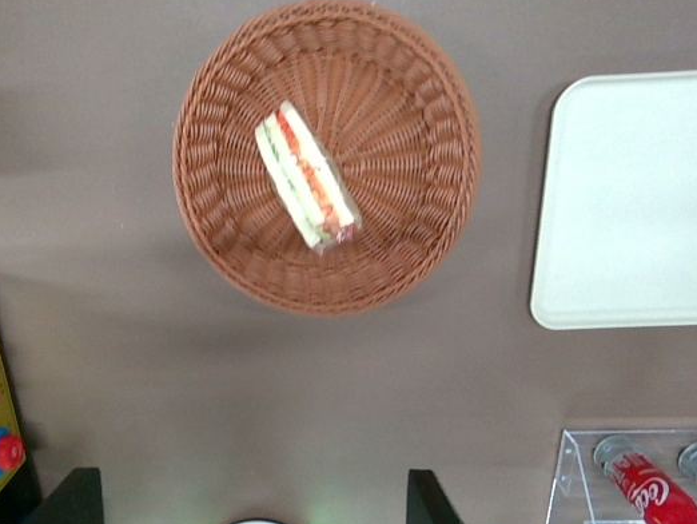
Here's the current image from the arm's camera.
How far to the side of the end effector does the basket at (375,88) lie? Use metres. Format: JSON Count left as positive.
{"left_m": -0.091}
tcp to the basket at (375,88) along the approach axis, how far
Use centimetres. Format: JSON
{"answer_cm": 37.9}
